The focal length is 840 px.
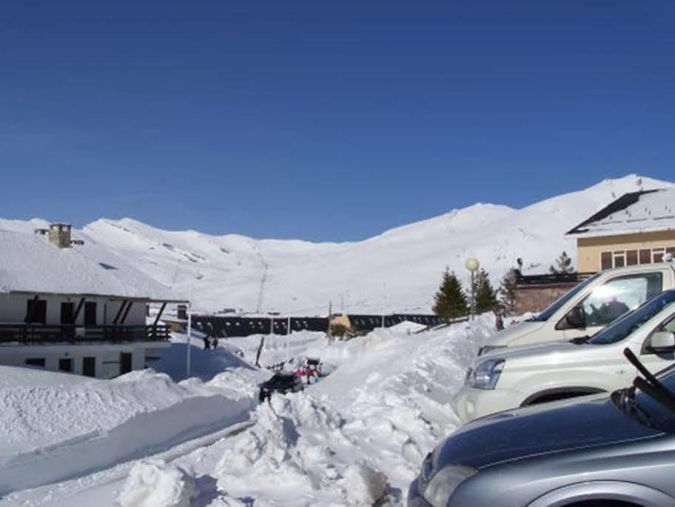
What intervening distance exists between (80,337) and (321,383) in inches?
650

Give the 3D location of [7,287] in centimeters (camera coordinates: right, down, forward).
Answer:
(-1548, 158, 3910)

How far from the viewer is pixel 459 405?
904 centimetres

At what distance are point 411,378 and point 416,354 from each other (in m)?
7.49

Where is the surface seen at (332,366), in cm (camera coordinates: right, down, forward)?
(-38, 827, 6131)

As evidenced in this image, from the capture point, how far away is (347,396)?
16.8m

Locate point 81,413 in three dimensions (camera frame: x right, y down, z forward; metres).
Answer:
(-6.10, 3.81, 19.90)

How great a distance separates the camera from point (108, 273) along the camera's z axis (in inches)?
1862

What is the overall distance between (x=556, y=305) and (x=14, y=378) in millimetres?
16637

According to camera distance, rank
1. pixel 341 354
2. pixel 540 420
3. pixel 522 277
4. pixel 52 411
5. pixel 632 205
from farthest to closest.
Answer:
pixel 341 354, pixel 632 205, pixel 522 277, pixel 52 411, pixel 540 420

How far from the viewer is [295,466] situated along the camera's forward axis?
25.8ft

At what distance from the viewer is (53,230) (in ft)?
161

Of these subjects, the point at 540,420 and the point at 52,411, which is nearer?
the point at 540,420

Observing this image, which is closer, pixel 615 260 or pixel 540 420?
pixel 540 420

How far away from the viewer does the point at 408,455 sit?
8894mm

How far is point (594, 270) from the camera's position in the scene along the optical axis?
4084 centimetres

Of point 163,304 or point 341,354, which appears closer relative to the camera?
point 163,304

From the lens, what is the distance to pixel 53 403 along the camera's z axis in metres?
20.1

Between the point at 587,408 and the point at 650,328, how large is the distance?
296 cm

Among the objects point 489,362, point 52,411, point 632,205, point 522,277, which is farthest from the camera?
point 632,205

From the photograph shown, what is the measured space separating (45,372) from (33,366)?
13.5 m

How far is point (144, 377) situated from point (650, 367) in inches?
806

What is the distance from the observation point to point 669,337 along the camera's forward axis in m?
7.00
